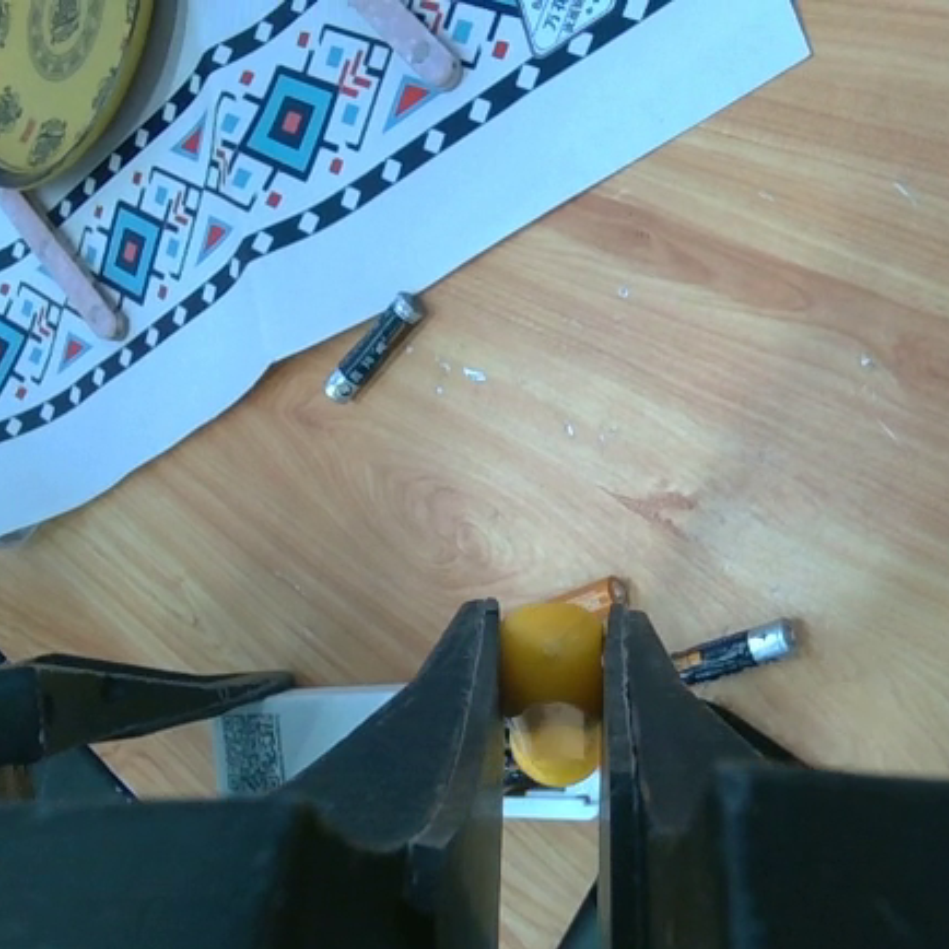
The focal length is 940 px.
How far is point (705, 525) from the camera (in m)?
0.24
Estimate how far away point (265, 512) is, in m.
0.33
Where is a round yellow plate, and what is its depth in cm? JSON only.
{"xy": [38, 55], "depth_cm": 39.6}
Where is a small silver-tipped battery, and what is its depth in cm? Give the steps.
Location: (399, 318)
Edge pixels: (330, 398), (417, 297)
Span in pixels = sqrt((417 - 330)^2 + (398 - 297)^2) = 133 px
Physical span ≈ 4.4 cm
Depth = focal length * physical span / span in pixels = 940 * 4.4 / 133 = 31.1 cm
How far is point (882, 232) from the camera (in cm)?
22.0
